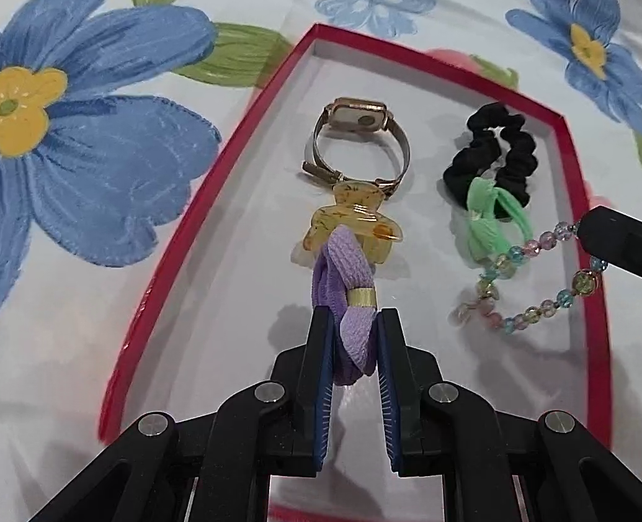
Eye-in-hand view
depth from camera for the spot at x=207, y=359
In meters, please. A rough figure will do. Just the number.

0.15

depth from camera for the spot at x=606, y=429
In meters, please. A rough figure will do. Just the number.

0.13

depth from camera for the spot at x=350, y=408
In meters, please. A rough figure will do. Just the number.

0.15

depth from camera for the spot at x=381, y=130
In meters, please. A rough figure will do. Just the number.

0.23

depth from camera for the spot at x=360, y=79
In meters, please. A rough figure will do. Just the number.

0.25

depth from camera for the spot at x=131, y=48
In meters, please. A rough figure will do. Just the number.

0.20

